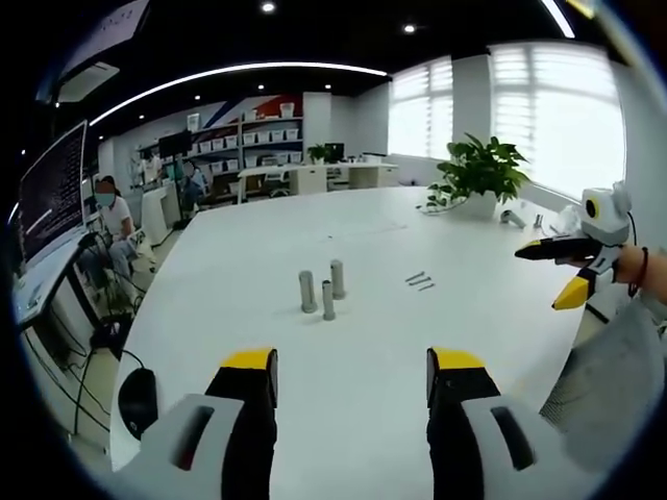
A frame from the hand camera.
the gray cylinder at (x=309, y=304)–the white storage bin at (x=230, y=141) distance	533.3 cm.
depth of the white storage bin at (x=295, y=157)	484.6 cm.
